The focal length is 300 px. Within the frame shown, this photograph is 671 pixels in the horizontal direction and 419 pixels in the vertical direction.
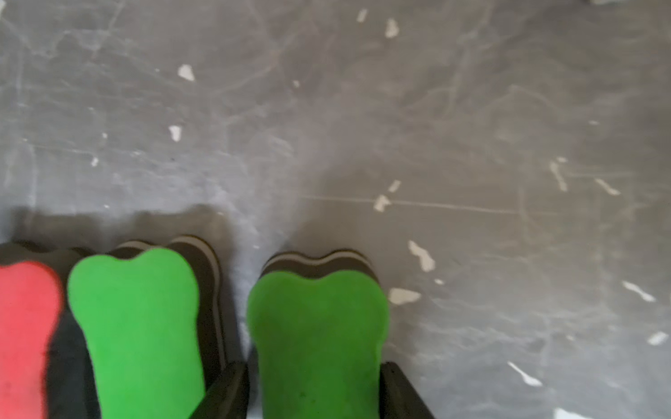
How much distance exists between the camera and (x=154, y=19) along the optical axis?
0.090 meters

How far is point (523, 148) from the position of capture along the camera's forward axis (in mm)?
100

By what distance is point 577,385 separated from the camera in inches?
4.33

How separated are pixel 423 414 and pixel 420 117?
7.5cm

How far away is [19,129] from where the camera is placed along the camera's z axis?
92 millimetres

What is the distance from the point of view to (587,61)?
0.098 meters

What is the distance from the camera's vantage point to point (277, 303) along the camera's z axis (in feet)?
0.260

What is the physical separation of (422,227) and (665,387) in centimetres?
9.5

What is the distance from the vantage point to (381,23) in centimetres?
9.4

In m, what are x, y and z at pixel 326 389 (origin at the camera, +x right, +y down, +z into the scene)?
(-0.003, 0.044, 0.081)

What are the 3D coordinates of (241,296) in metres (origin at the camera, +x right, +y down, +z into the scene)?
(-0.032, 0.028, 0.102)

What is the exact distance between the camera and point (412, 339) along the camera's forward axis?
0.347ft

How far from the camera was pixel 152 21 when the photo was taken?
0.090 metres

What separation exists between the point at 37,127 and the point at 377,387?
0.131 meters

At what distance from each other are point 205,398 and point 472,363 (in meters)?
0.085

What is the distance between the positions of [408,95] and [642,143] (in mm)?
72

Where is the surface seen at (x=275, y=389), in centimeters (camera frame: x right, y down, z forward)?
(-1.6, 4.5, 8.0)

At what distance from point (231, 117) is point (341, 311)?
0.065 meters
